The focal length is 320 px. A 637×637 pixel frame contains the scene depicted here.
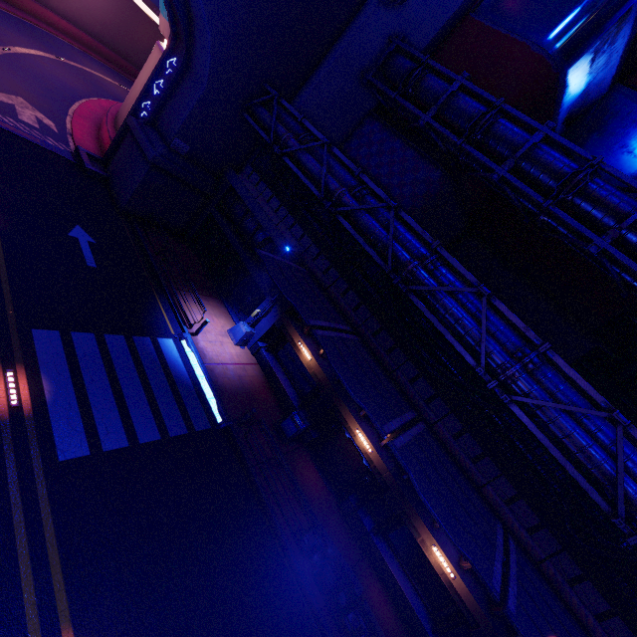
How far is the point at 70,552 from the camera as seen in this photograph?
7.21m

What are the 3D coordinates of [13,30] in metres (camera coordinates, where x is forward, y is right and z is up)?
(26.48, -25.37, 23.96)

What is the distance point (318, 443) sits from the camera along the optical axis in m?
15.6

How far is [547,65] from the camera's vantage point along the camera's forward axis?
1606 centimetres

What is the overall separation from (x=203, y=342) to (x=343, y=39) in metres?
18.7

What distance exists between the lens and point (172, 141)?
1775 centimetres

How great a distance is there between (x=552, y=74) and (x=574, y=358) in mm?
15694

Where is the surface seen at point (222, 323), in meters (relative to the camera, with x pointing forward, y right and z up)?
(17.81, -5.37, -0.31)

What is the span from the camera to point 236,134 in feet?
63.6

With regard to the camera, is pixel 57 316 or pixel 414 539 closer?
pixel 57 316

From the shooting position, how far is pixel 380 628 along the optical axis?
10.3 meters

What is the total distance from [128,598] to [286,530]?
5.30 meters

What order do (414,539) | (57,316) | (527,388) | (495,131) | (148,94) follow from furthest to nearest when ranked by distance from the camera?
(148,94) → (495,131) → (414,539) → (57,316) → (527,388)

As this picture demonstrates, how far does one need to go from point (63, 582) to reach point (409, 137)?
910 inches

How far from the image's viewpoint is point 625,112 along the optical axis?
2031 cm

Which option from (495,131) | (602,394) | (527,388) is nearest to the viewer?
(527,388)

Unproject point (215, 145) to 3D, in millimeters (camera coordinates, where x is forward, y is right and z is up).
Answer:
(19188, -6206, 10403)

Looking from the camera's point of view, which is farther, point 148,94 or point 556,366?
point 148,94

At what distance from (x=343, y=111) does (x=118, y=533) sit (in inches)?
885

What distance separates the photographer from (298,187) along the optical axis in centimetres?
1914

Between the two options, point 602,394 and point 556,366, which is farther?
point 602,394

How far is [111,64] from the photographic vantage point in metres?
42.5

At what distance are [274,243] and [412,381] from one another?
10.4 meters
